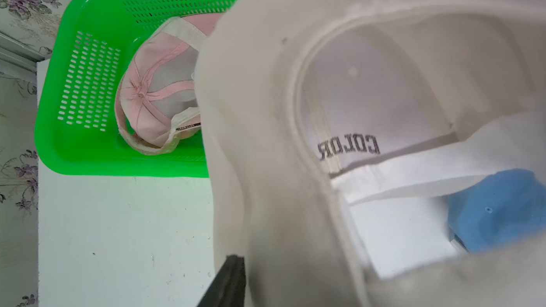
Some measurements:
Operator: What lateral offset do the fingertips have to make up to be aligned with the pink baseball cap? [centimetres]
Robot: Left: 20.9 cm
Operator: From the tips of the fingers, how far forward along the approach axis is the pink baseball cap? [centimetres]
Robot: About 31.6 cm
